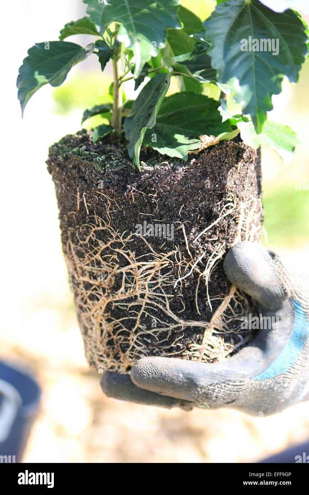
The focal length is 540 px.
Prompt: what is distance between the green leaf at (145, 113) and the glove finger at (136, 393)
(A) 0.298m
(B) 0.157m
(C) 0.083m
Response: B

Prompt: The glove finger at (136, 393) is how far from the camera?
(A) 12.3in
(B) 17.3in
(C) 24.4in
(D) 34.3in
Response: A

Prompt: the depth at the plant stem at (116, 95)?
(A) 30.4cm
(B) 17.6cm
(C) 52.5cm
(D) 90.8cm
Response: A

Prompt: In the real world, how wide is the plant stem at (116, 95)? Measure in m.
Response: 0.004m

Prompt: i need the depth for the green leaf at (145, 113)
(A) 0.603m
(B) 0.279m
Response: B

